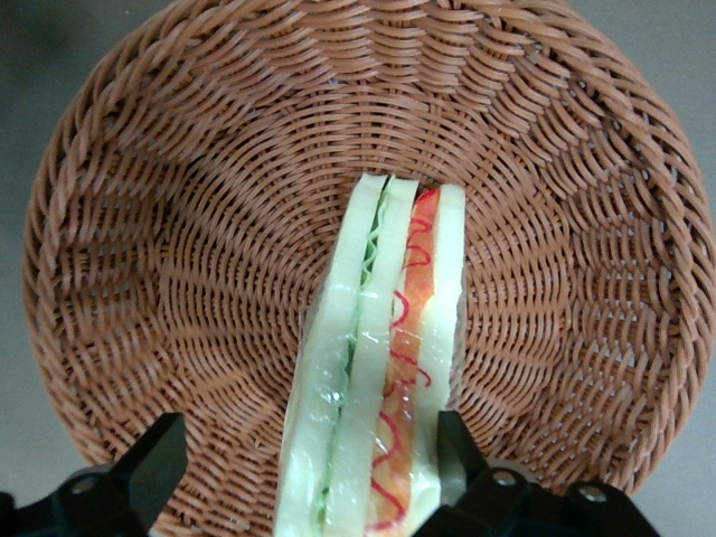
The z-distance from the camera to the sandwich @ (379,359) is 14.5 centimetres.
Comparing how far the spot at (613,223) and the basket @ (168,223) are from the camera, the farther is the basket @ (168,223).
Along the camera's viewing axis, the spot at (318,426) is 13.7 centimetres out.
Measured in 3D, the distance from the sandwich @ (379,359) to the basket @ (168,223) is 13.8 centimetres.
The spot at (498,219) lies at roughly 20.9 centimetres from the camera.
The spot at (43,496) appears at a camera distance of 27.7 centimetres.
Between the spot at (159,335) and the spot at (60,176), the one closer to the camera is the spot at (60,176).
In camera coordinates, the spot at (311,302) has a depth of 21.1 centimetres.
